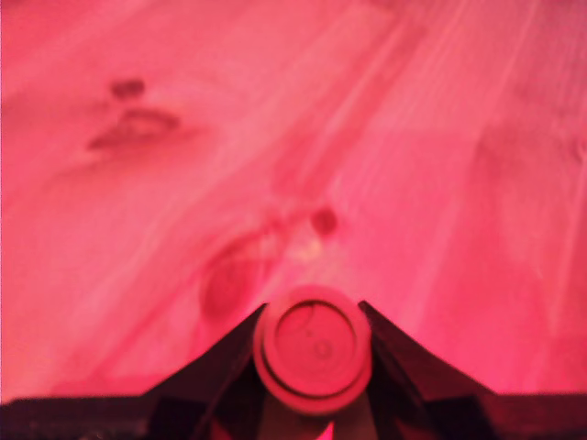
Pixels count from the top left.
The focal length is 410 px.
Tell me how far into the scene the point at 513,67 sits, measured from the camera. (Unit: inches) Approximately 8.8 in.
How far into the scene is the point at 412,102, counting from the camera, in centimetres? 20.2 cm, roughly.
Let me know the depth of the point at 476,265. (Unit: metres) Roughly 0.155 m from the viewpoint.
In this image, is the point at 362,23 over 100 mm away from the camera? yes
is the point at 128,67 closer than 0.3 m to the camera yes
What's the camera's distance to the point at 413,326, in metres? The depth is 0.140 m.
